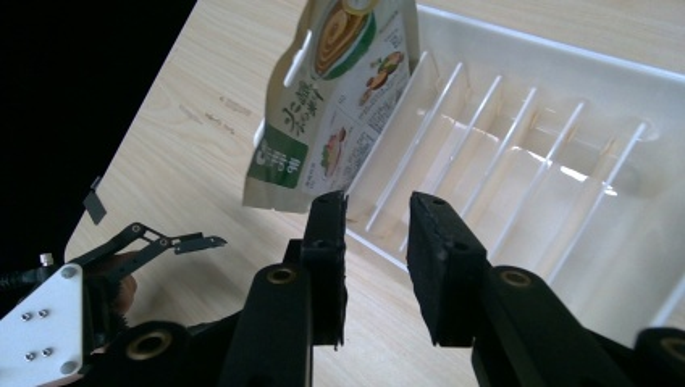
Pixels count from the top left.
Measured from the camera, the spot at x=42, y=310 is 8.1 in away.
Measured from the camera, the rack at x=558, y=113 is 8.6 in away.
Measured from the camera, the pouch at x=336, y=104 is 7.3 in away.
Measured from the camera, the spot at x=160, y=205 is 15.5 in away.
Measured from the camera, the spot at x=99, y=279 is 9.9 in away.
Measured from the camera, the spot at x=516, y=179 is 9.9 in away.
